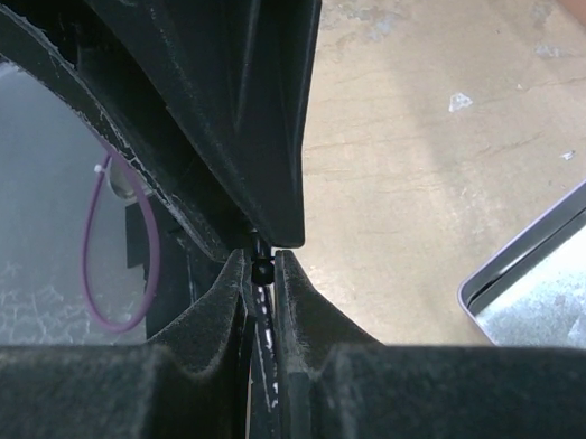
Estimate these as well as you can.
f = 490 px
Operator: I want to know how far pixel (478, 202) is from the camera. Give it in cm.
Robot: 33.8
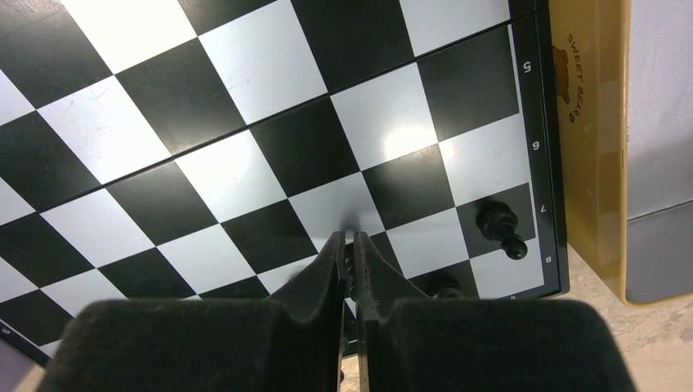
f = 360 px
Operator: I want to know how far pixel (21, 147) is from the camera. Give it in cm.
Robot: 12.6
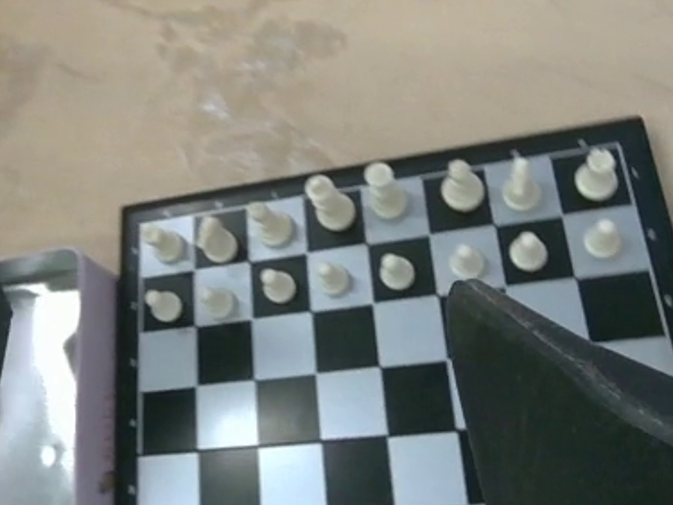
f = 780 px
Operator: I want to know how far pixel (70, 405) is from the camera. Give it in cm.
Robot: 42.5
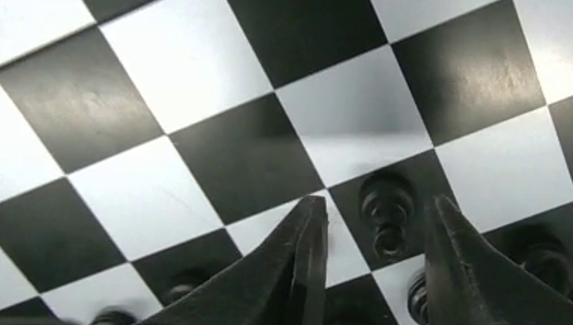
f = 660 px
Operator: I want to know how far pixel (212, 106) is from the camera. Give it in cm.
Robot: 17.2
